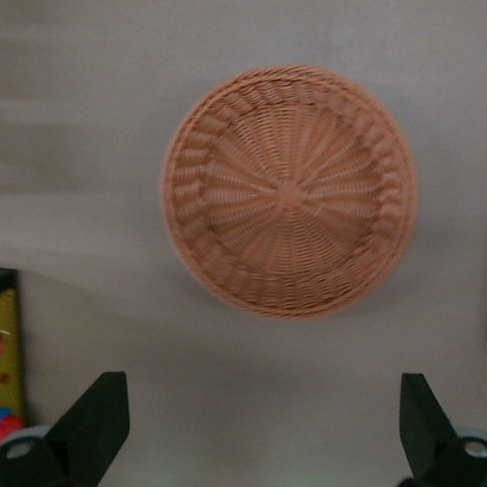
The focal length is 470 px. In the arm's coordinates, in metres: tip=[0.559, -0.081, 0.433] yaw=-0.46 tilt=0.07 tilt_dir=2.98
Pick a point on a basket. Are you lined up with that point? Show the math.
Basket: at (290, 192)
Where the gripper would land: (313, 210)
Gap right in the picture ~ -0.028 m
Gap up in the picture ~ 0.023 m
Picture right, in the arm's axes = (cos(yaw), sin(yaw)) = (cos(-0.46), sin(-0.46)) = (0.896, -0.444)
Picture up, in the arm's axes = (-sin(yaw), cos(yaw)) = (0.444, 0.896)
Move = gap right * picture right + gap up * picture up = -0.028 * (0.896, -0.444) + 0.023 * (0.444, 0.896) = (-0.015, 0.033) m
Goal = tip + move = (0.559, -0.081) + (-0.015, 0.033) = (0.544, -0.048) m
Length of the move = sqrt((-0.015)**2 + 0.033**2) = 0.036 m
Lined up (within 0.02 m)? 0.036 >= 0.02, so no
